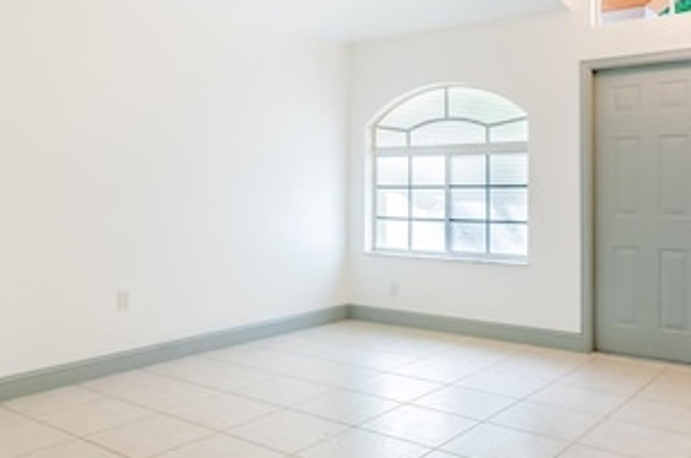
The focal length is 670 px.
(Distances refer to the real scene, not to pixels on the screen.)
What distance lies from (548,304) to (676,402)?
1.39 metres

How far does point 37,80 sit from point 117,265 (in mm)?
1265

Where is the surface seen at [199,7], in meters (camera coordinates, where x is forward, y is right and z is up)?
(4.90, -1.07, 1.62)

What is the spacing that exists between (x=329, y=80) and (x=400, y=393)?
10.2ft

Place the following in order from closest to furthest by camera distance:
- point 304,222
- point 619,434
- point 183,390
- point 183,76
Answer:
1. point 619,434
2. point 183,390
3. point 183,76
4. point 304,222

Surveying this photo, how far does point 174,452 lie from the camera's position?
10.3ft

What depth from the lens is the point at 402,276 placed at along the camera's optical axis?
19.6ft

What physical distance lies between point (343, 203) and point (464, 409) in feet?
9.38

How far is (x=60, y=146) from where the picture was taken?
13.6 ft

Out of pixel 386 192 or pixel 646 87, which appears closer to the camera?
pixel 646 87

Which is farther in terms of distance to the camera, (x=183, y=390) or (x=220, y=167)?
(x=220, y=167)

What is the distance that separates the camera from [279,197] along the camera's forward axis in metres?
5.63

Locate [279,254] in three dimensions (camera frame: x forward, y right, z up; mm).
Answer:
(5637, -556, -209)

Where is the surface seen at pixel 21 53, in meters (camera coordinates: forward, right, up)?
(3.94, -1.90, 1.03)

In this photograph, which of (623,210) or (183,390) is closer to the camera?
(183,390)

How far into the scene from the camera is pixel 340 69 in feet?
20.3

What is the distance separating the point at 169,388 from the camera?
4181 mm

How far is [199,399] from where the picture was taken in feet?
12.9

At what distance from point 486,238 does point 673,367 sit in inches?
67.7

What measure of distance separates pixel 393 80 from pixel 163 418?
3.59 metres

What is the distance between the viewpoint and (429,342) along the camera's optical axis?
537cm

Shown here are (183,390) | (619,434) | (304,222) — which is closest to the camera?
(619,434)

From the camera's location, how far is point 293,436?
11.0ft
